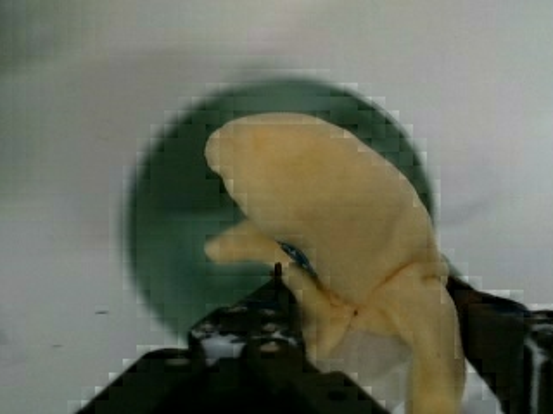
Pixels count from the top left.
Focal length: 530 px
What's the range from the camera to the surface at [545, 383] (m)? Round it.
Roughly 0.12 m.

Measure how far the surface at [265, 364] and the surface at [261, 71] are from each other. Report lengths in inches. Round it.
Roughly 8 in.

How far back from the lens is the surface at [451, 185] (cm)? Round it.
Roughly 28 cm.

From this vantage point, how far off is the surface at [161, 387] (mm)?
Roughly 95 mm.

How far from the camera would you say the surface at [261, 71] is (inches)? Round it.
Roughly 11 in.

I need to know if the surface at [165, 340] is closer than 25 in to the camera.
Yes.

